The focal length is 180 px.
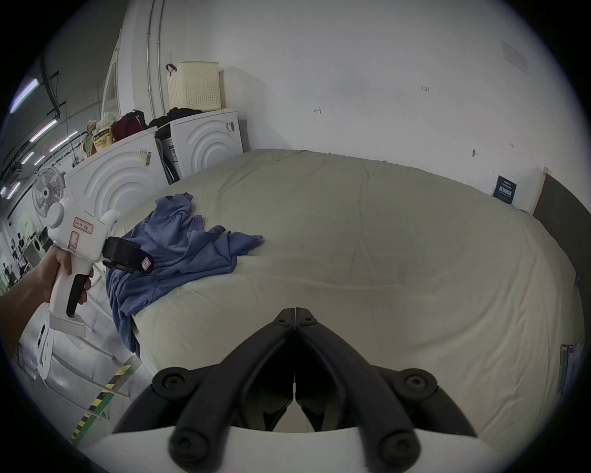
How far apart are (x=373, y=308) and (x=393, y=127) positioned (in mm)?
1006

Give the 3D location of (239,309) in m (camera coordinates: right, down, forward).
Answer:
(-0.081, 0.105, 0.234)

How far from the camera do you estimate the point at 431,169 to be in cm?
77.5

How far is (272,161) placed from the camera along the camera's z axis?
81.6 centimetres

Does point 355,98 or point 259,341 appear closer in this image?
point 259,341

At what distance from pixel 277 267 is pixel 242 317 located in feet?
0.334

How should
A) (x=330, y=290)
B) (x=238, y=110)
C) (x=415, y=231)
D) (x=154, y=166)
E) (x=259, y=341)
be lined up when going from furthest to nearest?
(x=238, y=110), (x=154, y=166), (x=415, y=231), (x=330, y=290), (x=259, y=341)

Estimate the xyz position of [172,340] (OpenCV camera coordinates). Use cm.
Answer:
(-18.0, 15.2, 18.9)

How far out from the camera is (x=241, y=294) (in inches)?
10.04

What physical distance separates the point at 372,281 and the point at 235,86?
5.441ft

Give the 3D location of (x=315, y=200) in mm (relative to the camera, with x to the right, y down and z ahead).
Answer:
(55, -98, 467)

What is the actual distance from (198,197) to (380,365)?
26.25 inches

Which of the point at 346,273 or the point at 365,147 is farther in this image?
the point at 365,147

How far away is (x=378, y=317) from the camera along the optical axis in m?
0.205

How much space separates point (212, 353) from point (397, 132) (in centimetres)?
116.9

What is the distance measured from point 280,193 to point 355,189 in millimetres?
228

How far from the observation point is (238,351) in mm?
63

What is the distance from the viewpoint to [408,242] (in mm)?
312

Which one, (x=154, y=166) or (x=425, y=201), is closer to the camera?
(x=425, y=201)

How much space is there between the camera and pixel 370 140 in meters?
0.885

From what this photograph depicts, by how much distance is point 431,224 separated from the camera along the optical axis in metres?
0.352

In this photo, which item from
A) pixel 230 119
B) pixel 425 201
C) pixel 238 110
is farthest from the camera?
pixel 238 110

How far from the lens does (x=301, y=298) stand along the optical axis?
0.799 feet
